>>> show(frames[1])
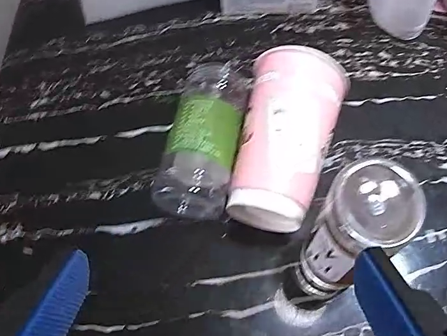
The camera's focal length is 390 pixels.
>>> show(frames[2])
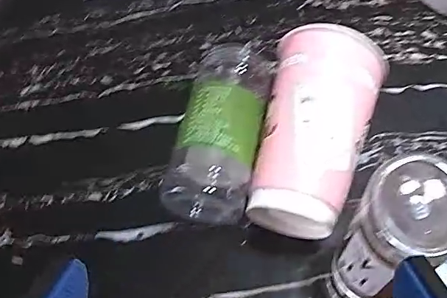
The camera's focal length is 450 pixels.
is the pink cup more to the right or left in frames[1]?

Right.

